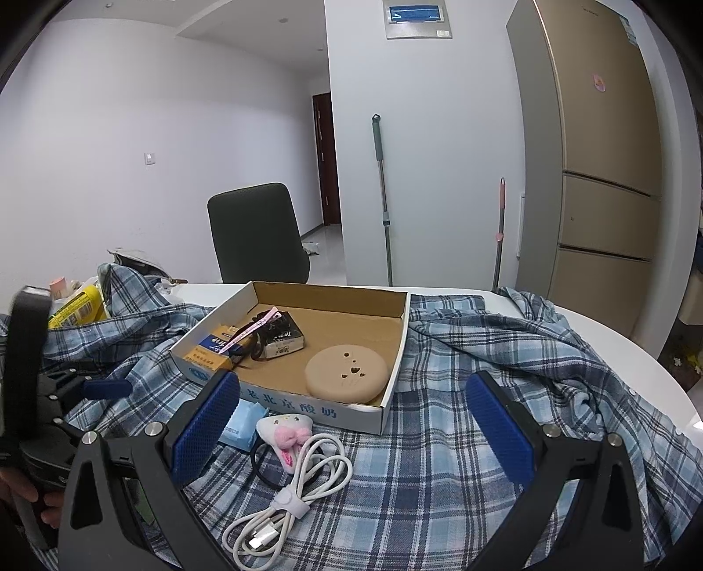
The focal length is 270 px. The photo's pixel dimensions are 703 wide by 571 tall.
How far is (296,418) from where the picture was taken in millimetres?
200

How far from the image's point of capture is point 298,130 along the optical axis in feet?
10.50

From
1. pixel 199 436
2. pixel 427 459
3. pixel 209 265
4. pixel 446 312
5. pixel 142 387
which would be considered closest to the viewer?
pixel 199 436

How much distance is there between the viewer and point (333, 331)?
0.34m

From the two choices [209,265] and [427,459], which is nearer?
[427,459]

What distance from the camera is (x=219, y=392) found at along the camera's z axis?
8.7 cm

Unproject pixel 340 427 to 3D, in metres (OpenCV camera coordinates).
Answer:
(-0.008, 0.113, 0.210)

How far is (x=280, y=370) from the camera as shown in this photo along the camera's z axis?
0.929 ft

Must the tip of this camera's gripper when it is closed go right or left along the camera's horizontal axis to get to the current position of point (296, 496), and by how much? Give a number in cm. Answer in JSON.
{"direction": "left", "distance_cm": 3.7}

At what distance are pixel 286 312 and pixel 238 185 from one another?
2.46 meters

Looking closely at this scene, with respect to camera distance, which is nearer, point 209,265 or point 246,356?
point 246,356

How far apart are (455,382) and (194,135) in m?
2.39

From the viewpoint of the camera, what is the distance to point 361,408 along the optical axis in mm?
190

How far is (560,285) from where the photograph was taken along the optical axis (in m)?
0.75

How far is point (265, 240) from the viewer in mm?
1064

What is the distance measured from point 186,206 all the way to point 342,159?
4.370 feet

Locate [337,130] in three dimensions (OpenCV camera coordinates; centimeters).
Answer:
(-6.4, -83.6, 120.1)

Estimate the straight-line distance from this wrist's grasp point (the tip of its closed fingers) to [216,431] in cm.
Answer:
7.1

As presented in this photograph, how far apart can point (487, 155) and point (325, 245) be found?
2.56 metres

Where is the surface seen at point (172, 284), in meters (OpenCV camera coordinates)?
(-0.426, -0.024, 0.547)

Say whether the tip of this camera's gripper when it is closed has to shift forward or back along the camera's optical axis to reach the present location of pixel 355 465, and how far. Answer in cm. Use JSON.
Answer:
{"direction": "forward", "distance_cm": 5.0}

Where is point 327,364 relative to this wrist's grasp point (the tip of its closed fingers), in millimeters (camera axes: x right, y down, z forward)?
(-23, 34, 136)

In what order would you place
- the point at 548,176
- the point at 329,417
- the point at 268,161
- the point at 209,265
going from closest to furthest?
the point at 329,417, the point at 548,176, the point at 209,265, the point at 268,161

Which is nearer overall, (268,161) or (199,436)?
(199,436)

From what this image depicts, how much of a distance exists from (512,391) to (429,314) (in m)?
0.16

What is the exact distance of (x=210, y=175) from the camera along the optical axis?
6.348 ft

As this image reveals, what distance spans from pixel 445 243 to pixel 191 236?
1.84 metres
